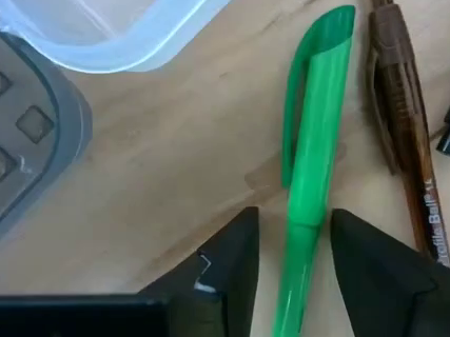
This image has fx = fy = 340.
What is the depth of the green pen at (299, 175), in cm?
10.4
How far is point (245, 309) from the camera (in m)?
0.078
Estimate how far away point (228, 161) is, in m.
0.106
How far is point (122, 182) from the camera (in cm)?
10.6
